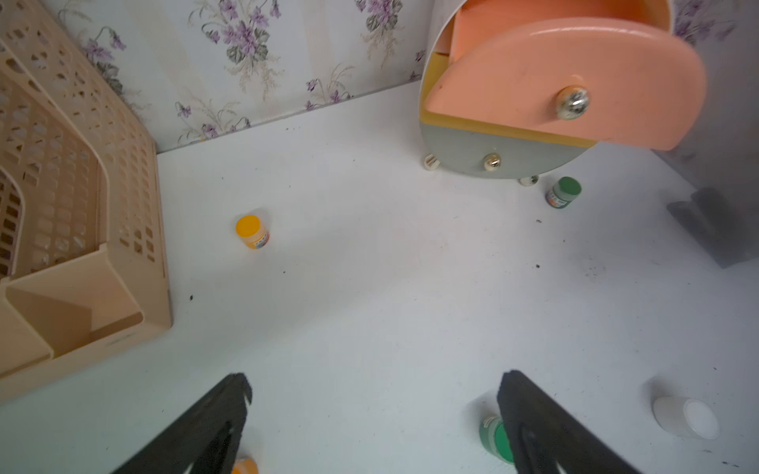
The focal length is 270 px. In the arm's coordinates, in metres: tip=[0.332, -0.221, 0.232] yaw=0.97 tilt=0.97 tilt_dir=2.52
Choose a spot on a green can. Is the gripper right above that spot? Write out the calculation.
Green can: at (565, 191)
Going straight down, the gripper lands at: (368, 387)
Offset right in the image ≈ 0.282 m
Offset up in the image ≈ 0.233 m
Image right, in the arm's axes = (cos(yaw), sin(yaw)) = (cos(0.97), sin(0.97)) = (0.565, 0.825)
Image up, in the arm's axes = (-sin(yaw), cos(yaw)) = (-0.825, 0.565)
Move = offset right × image right + offset up × image up = 0.282 × (0.565, 0.825) + 0.233 × (-0.825, 0.565) = (-0.033, 0.364) m
Goal = tip + move = (0.332, -0.221) + (-0.033, 0.364) = (0.299, 0.143) m
Length of the move = √((-0.033)² + 0.364²) = 0.365 m
Lined up (within 0.02 m)? 0.365 ≥ 0.02, so no
